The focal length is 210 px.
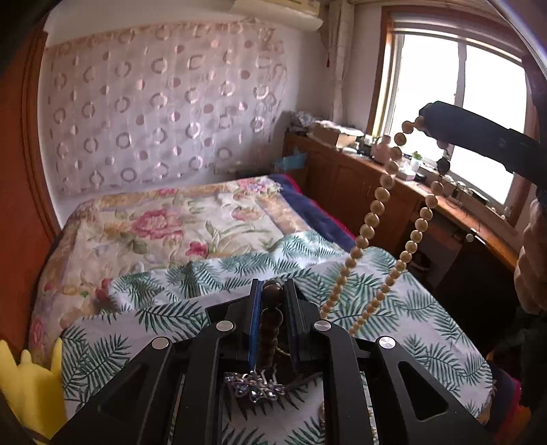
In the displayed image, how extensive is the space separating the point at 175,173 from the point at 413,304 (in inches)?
77.46

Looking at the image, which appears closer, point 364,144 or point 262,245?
point 262,245

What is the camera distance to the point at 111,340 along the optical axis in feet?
0.68

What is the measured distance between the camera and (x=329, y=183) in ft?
5.57

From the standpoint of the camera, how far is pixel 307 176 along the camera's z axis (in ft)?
6.23

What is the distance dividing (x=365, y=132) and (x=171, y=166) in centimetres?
181.4

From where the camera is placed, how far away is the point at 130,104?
3.859 ft

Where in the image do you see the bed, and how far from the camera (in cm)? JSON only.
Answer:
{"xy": [164, 219], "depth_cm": 93.4}

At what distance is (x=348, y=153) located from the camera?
1.52 metres

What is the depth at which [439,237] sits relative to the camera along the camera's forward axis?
0.97 m

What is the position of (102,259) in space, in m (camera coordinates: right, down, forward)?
(-0.680, 0.106, 0.632)

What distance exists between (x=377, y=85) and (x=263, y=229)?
1.69 m

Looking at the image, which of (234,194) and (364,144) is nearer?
(234,194)

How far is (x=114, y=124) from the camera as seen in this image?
1.19 metres

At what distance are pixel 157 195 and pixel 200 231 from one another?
459 millimetres

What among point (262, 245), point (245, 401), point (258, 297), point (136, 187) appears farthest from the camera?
point (136, 187)

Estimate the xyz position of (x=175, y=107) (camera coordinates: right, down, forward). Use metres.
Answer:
(-0.822, -1.057, 1.403)

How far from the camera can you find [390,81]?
133.8 centimetres
